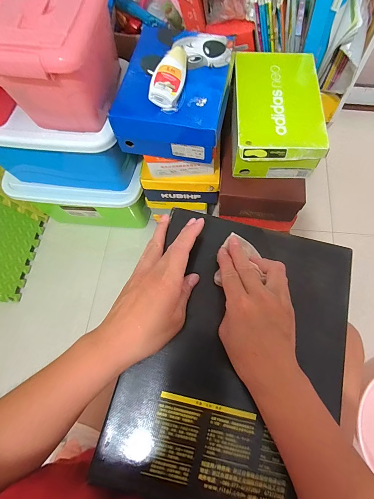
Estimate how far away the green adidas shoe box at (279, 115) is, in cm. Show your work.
Endpoints: (279, 53), (279, 178)
Real size ~ 30.1 cm
Size in pixels = 178 - 53 = 125 px
Focal length ~ 270 px
Distance from the camera = focal length * real size / size in pixels = 270 * 30.1 / 125 = 65.0 cm
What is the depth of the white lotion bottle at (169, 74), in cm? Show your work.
Endpoints: (179, 46), (159, 107)
Real size ~ 12.6 cm
Size in pixels = sqrt((179 - 159)**2 + (107 - 46)**2) = 64 px
Distance from the camera = focal length * real size / size in pixels = 270 * 12.6 / 64 = 53.2 cm
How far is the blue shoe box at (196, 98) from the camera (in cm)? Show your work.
Endpoints: (183, 31), (159, 157)
Real size ~ 28.0 cm
Size in pixels = sqrt((183 - 159)**2 + (157 - 31)**2) = 128 px
Distance from the camera = focal length * real size / size in pixels = 270 * 28.0 / 128 = 59.1 cm
